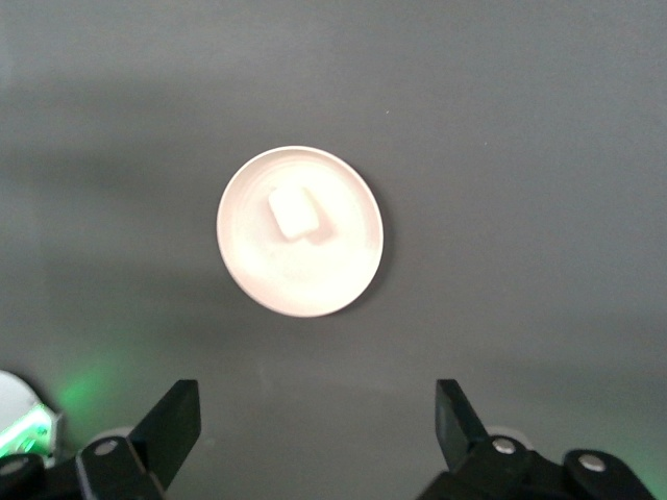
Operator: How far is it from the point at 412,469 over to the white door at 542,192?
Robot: Not in the image
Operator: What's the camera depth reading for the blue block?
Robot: Not in frame
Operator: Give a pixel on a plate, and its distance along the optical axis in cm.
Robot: 324,282, 47.7 cm
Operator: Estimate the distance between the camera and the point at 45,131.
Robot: Around 51.8 cm
